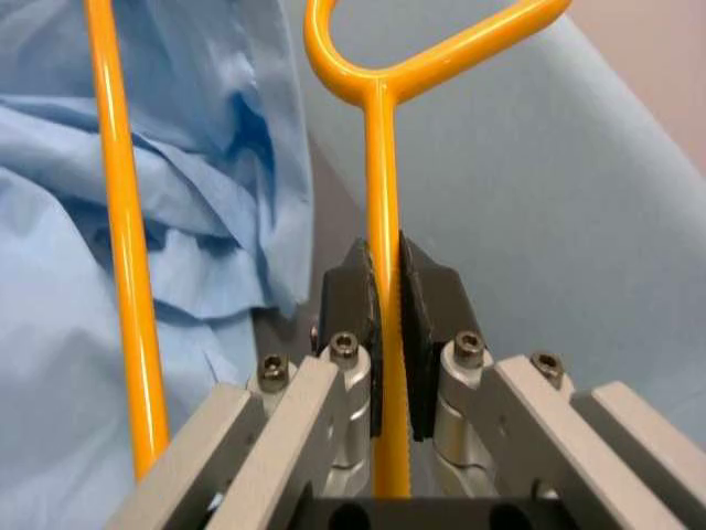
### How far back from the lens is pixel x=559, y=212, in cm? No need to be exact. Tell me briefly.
From the lens, pixel x=559, y=212 is about 52 cm away.

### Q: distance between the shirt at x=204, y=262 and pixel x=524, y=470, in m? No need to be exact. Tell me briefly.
From the shirt at x=204, y=262 to pixel x=524, y=470 it is 0.31 m.

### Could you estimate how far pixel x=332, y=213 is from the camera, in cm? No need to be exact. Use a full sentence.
Relative to the camera, pixel x=332, y=213 sits at a depth of 59 cm.

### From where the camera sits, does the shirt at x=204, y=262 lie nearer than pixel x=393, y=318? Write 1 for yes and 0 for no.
0

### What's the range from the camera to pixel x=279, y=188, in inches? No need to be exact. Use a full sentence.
From the viewpoint of this photo, pixel x=279, y=188 is 13 in away.

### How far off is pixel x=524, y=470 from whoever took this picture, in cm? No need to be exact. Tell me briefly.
Pixel x=524, y=470 sits 7 cm from the camera.

